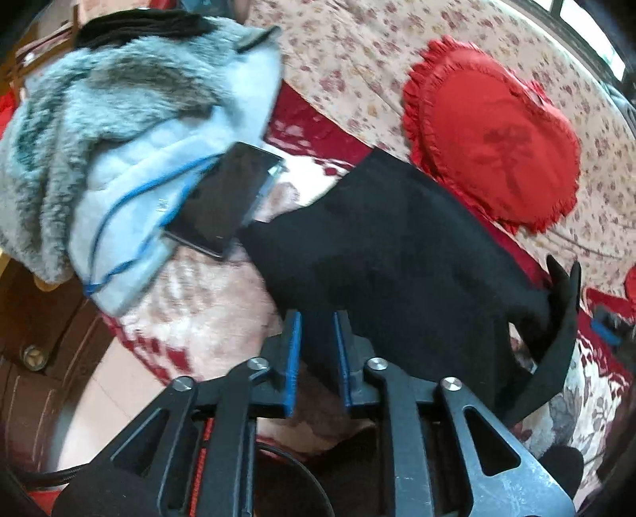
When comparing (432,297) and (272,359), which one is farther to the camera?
(432,297)

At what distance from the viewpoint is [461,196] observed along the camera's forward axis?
39.8 centimetres

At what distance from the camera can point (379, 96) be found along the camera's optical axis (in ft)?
1.41

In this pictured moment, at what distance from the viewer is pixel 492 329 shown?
0.593ft

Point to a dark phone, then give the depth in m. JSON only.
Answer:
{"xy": [226, 203], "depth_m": 0.236}

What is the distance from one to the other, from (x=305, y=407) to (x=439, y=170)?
0.44m

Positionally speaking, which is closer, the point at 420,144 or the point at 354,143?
the point at 354,143

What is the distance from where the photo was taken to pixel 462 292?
20.0cm

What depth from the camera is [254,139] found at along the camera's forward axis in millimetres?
298

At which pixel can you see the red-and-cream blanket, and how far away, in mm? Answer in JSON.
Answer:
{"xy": [207, 318], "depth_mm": 190}

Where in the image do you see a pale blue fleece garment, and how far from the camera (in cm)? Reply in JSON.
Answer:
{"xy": [131, 191], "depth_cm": 17.4}

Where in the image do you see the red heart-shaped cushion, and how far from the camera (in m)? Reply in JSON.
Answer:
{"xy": [493, 135], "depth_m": 0.295}

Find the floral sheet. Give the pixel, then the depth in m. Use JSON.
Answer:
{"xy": [350, 52], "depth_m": 0.405}

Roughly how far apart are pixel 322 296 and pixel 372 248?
0.216ft

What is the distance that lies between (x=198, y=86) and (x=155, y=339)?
0.27 m

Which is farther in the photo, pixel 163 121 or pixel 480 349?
pixel 163 121

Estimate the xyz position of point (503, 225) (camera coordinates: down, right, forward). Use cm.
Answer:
(-7.4, 39.7, 40.1)

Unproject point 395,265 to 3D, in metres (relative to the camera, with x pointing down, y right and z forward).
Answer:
(0.004, 0.071, 0.207)

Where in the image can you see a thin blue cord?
(119,207)

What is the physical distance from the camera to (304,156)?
0.33 m

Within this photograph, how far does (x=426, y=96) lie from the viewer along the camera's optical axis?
0.33 meters

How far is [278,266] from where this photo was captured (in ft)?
0.61

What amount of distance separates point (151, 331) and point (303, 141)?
0.33 meters
